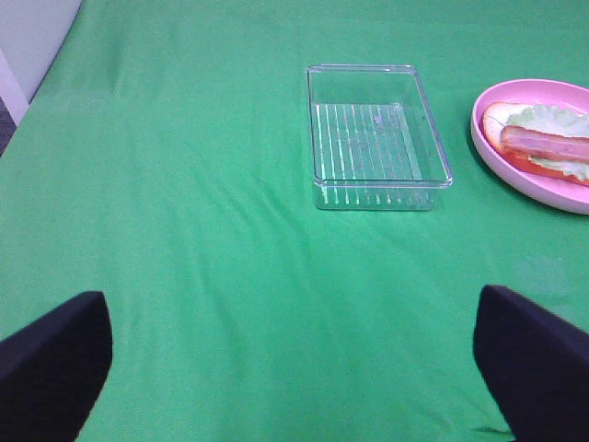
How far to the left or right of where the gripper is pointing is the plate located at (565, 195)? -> right by 10.8in
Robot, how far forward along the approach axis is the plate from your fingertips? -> 12.6in
